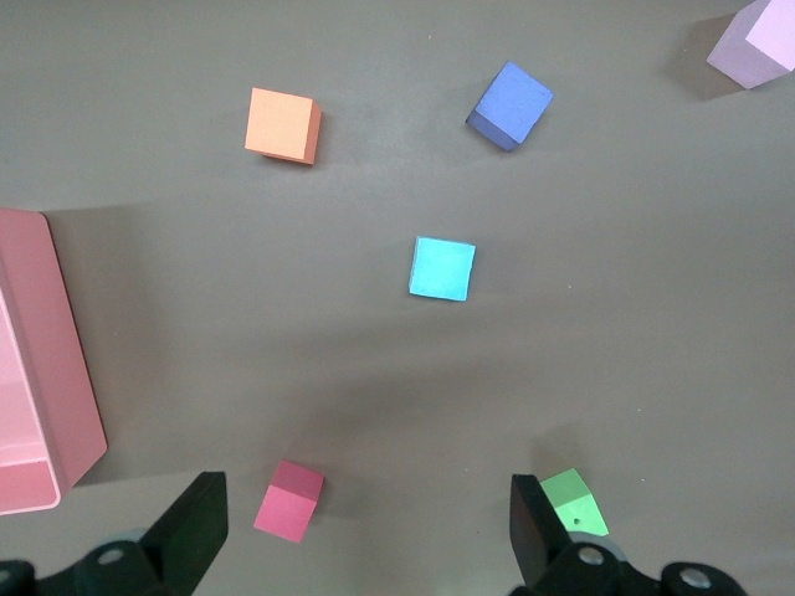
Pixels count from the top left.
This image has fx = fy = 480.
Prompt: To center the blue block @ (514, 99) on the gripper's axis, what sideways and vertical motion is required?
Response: right by 4.8 in, up by 9.3 in

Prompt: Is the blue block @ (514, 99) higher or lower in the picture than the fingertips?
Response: higher

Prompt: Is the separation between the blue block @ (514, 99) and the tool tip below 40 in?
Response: yes

